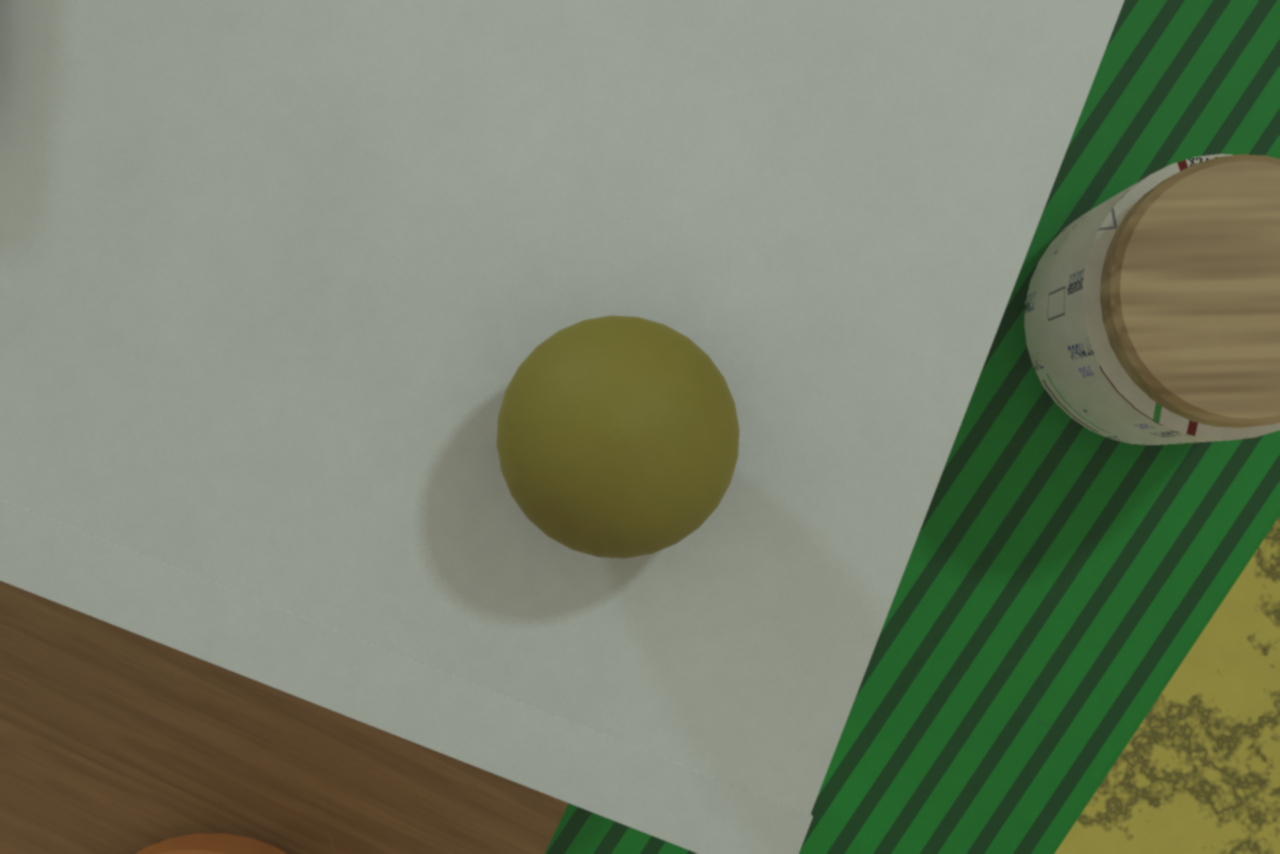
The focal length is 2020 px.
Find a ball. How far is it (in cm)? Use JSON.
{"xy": [618, 437], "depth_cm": 31.2}
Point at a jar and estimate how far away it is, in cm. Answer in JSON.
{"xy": [1167, 306], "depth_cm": 50.2}
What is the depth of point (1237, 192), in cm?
50.3
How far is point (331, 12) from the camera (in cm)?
35.4
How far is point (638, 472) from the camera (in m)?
0.313
